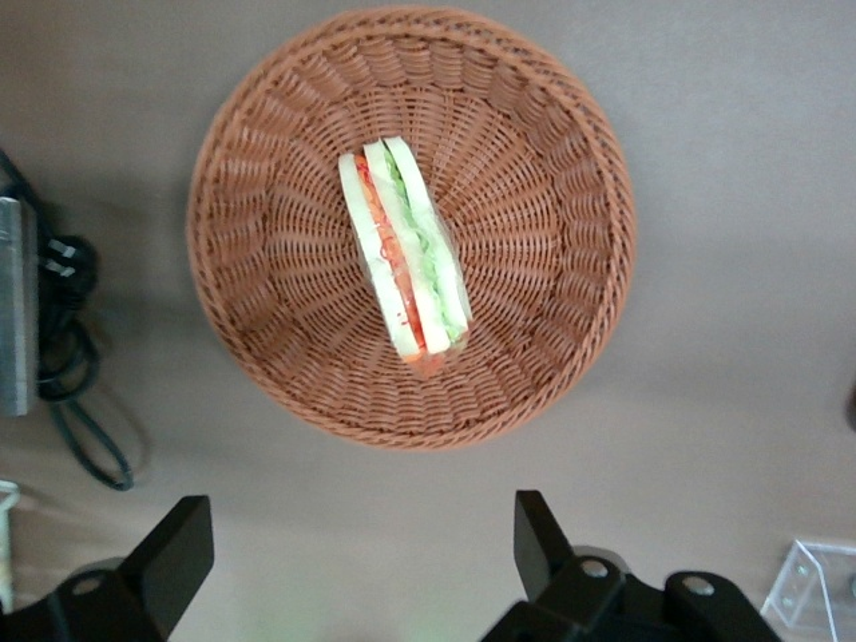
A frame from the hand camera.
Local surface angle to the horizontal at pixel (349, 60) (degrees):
61°
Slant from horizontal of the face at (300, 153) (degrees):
5°
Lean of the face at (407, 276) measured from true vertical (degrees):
43°
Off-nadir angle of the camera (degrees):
20°
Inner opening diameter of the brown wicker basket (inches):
11 in
